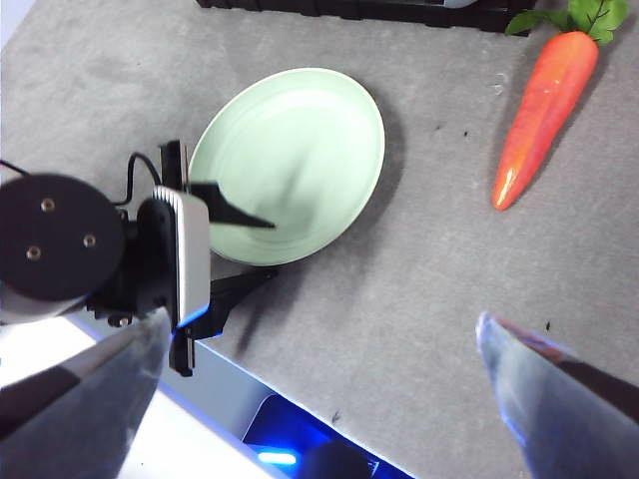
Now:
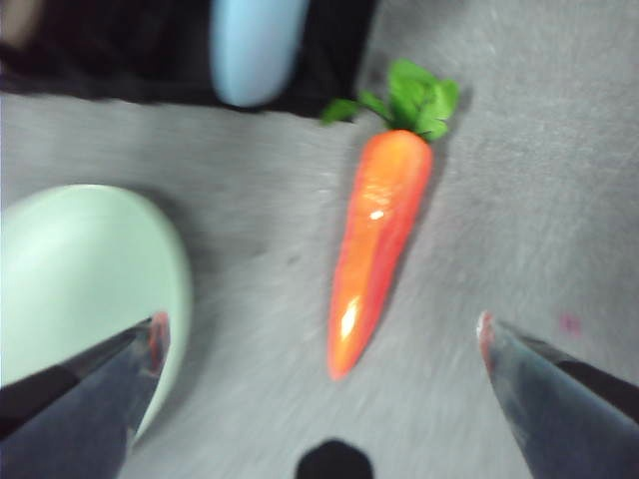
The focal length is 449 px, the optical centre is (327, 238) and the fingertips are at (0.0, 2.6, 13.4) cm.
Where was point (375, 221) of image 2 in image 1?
[546, 95]
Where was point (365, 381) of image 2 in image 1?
[519, 216]
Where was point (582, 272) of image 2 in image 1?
out of view
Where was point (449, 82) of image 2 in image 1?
[621, 1]
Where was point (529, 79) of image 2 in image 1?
out of view
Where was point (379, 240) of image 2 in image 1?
[547, 112]
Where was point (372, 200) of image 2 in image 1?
[546, 80]
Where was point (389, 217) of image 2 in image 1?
[558, 95]
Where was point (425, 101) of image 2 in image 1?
[599, 15]
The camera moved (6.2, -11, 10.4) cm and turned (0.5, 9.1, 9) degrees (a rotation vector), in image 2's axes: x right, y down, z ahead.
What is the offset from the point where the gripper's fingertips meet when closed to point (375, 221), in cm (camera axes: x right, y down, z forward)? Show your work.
In image 1: (546, 95)
Lens distortion: small
With the camera's turn undone = (546, 95) rotated by (-0.5, -9.1, -9) degrees = (441, 82)
Shift in y = 82 - 221 = -139 px
Pixels from centre = 82 - 238 = -156 px
Depth = (focal length * move down - pixels from centre * move ahead) / shift = (449 * (-11) - (-156) * 10.4) / (-139) = (-4939 - (-1622.4)) / (-139) = -3316.6 / (-139) = 23.9 cm
Right of the camera = (x - centre x) * depth / focal length = (375 - 327) * 23.9 / 449 = 2.6 cm
Down from the camera = (y - centre y) * depth / focal length = (221 - 238) * 23.9 / 449 = -0.9 cm
Offset = (right, down, depth) - fingertips = (2.6, -0.9, 23.9) - (0.0, 2.6, 13.4) = (2.6, -3.5, 10.5) cm
Between the fingers? no
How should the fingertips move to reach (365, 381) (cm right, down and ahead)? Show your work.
In image 1: (519, 216)
Lens distortion: small
With the camera's turn undone = (519, 216) rotated by (-0.5, -9.1, -9) degrees = (434, 198)
Shift in y = 198 - 381 = -183 px
Pixels from centre = 198 - 238 = -40 px
Depth = (focal length * move down - pixels from centre * move ahead) / shift = (449 * (-11) - (-40) * 10.4) / (-183) = (-4939 - (-416)) / (-183) = -4523 / (-183) = 24.7 cm
Right of the camera = (x - centre x) * depth / focal length = (365 - 327) * 24.7 / 449 = 2.1 cm
Down from the camera = (y - centre y) * depth / focal length = (381 - 238) * 24.7 / 449 = 7.9 cm
Offset = (right, down, depth) - fingertips = (2.1, 7.9, 24.7) - (0.0, 2.6, 13.4) = (2.1, 5.3, 11.3) cm
Between the fingers? no
